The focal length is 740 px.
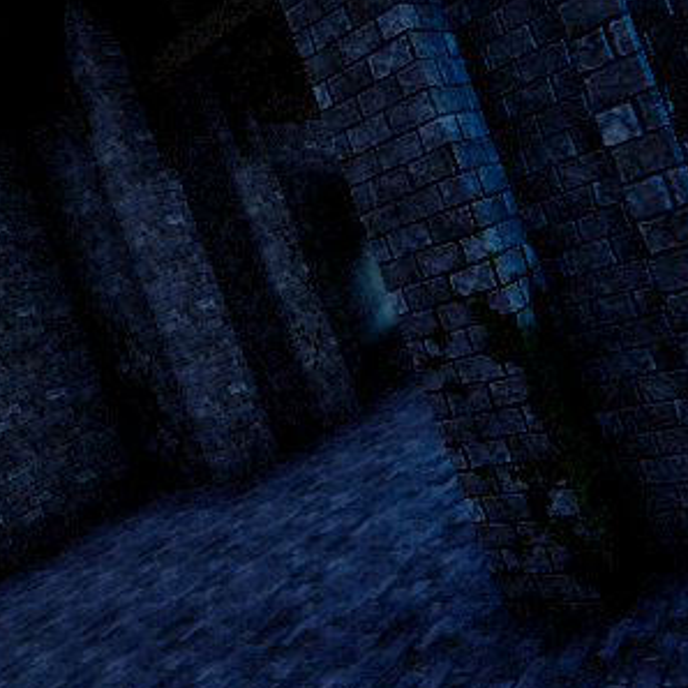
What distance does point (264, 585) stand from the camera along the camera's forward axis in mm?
8272

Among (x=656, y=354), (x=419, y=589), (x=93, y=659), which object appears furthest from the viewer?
(x=93, y=659)

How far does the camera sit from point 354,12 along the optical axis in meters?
4.68

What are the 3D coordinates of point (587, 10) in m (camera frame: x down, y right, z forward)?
(-2.02, 1.46, 4.03)

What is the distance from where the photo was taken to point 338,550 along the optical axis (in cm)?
836

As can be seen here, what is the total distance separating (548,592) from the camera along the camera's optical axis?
520 cm

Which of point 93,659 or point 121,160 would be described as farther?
point 121,160

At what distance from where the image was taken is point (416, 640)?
582cm

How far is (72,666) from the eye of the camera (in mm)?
8519

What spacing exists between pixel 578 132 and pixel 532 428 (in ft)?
6.37

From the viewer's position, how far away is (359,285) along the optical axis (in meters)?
16.5

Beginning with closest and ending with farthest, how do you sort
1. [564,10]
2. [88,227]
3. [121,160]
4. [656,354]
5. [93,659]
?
[564,10]
[656,354]
[93,659]
[121,160]
[88,227]

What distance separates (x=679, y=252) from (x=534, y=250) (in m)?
1.05

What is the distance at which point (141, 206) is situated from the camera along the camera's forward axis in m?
12.6

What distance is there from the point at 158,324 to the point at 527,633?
9399 mm

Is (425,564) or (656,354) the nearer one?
(656,354)

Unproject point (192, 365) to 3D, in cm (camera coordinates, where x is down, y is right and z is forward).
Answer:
(21, -231, 1298)

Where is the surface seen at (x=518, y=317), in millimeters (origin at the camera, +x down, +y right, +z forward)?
(-183, 1127, 4660)

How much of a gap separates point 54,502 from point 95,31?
7.98 m

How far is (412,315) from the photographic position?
17.1 ft

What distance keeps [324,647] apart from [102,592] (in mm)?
4977

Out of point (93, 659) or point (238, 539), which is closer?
point (93, 659)

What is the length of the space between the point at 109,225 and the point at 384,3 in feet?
33.8
